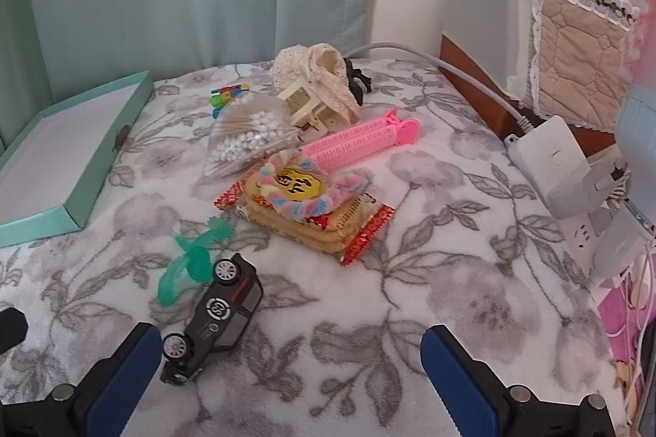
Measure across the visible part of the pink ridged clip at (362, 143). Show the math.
Actual size ≈ 2.7 cm
Opposite edges: (356, 125), (368, 157)
Size in the image = √((368 - 356)² + (157 - 125)²) = 34 px
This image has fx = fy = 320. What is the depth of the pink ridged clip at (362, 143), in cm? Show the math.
Depth = focal length · actual size / size in the image = 320 · 2.7 / 34 = 25.4 cm
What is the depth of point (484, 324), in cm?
14.7
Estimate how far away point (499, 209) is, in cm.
20.0
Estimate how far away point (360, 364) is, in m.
0.14
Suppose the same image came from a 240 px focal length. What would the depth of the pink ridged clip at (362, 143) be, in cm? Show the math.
Depth = focal length · actual size / size in the image = 240 · 2.7 / 34 = 19.1 cm
